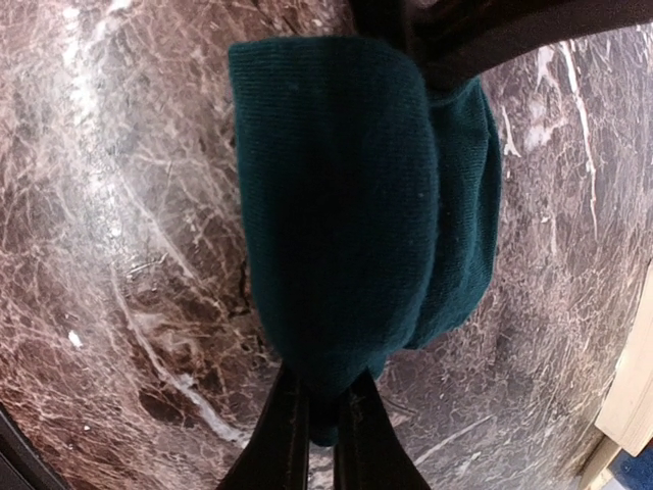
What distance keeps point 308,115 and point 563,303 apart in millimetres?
143

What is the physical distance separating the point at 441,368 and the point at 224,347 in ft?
0.250

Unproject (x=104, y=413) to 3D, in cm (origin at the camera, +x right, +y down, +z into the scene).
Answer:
(-6.4, 5.1, 8.4)

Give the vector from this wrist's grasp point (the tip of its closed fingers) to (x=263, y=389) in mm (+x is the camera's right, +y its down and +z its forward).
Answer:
(-17, 12, 16)

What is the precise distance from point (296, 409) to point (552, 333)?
5.39 inches

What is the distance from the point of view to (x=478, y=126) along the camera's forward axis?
7.9cm

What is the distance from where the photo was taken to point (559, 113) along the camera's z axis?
0.100m

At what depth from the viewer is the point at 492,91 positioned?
0.089m

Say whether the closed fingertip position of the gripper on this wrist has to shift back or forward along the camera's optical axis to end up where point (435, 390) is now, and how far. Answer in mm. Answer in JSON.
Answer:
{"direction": "forward", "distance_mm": 38}

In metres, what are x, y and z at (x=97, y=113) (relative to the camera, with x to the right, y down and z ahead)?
(-0.048, -0.029, 0.063)

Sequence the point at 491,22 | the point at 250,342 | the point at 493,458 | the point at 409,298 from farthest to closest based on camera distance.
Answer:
1. the point at 493,458
2. the point at 250,342
3. the point at 409,298
4. the point at 491,22

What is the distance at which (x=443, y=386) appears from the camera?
11.9 cm

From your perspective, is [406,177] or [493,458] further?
[493,458]

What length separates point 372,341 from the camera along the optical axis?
0.068 m

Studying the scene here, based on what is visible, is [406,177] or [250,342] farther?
[250,342]

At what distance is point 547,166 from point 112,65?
0.444 feet

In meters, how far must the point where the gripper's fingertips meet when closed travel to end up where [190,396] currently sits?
0.041

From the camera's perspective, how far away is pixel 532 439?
6.63 inches

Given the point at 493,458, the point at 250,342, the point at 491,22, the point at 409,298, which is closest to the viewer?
the point at 491,22

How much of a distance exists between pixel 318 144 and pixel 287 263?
0.077 ft

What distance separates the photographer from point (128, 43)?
0.061m

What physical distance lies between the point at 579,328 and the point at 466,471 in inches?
3.84

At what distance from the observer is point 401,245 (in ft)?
0.216

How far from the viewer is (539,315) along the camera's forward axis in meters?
0.127

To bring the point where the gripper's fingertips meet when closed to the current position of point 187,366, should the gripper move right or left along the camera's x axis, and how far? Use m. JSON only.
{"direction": "left", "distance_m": 0.036}

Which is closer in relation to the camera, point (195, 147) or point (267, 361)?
point (195, 147)

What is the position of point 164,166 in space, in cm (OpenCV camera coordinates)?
(-3.4, -1.8, 7.2)
